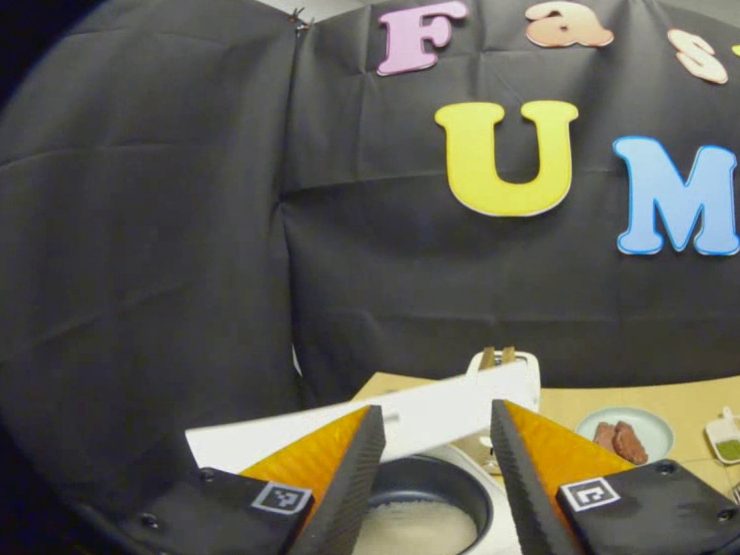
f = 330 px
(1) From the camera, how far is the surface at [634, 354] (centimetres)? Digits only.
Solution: 56.7
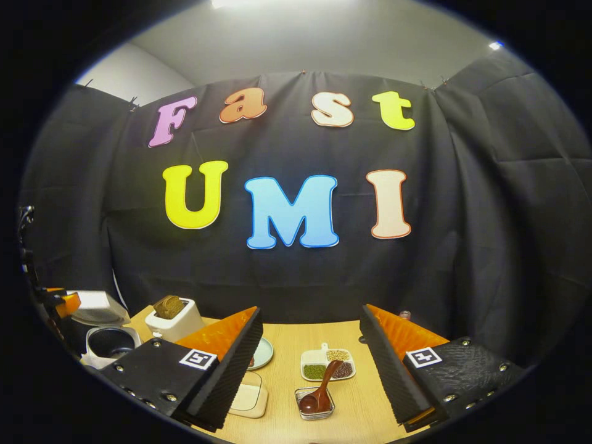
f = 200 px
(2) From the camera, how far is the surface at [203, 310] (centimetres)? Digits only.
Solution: 74.9
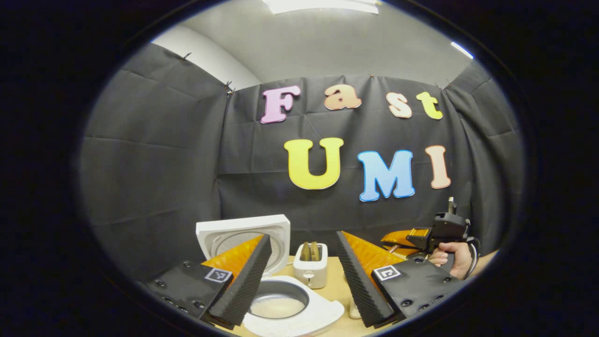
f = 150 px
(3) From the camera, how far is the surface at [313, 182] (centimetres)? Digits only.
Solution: 86.0
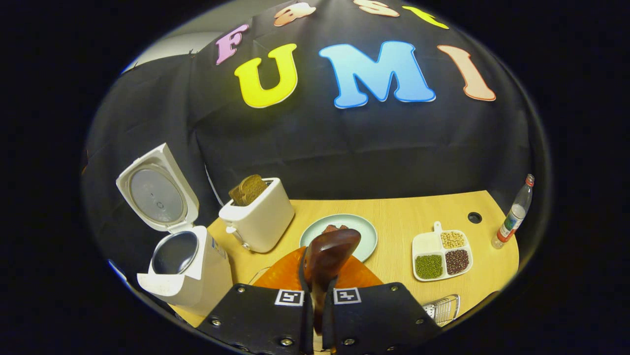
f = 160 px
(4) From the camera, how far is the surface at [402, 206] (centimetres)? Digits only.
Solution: 46.1
